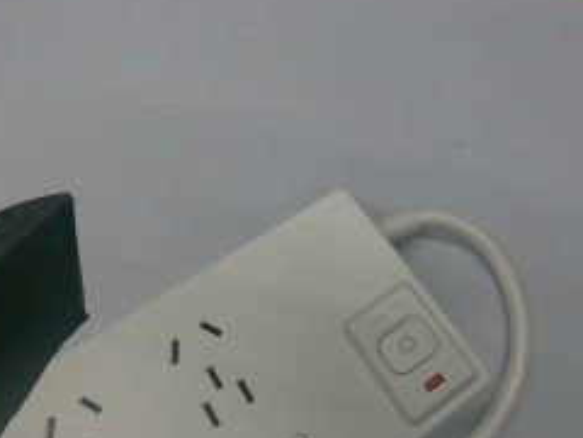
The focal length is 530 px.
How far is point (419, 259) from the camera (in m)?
0.213
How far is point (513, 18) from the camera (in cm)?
27.2
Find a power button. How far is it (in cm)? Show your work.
Pixel: (406, 344)
Edges: (386, 363), (427, 329)
Span in the image = sqrt((427 - 386)**2 + (363 - 329)**2) = 53 px
Real span ~ 1.8 cm
Depth = focal length * real span / span in the image = 530 * 1.8 / 53 = 18.0 cm
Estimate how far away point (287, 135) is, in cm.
24.1
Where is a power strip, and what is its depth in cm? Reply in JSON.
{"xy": [295, 366], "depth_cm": 17.1}
